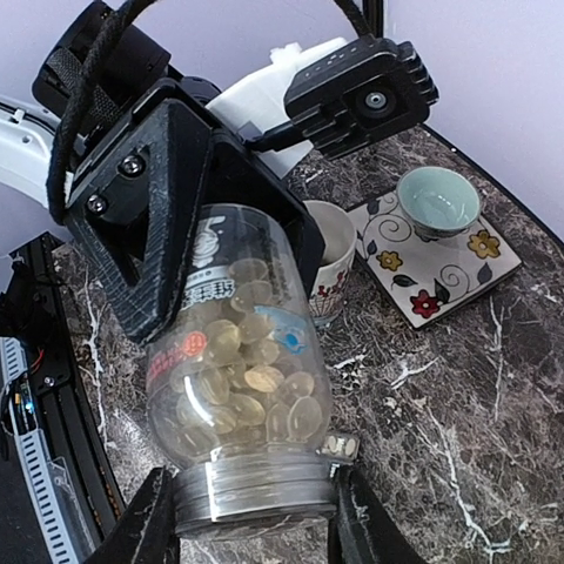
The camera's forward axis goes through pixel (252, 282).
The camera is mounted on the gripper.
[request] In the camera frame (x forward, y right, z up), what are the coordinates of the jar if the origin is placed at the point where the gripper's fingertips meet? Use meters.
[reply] (-0.005, -0.004, 0.030)
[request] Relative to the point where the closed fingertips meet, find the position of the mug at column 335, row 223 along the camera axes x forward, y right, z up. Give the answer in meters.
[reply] (0.332, 0.090, 0.116)
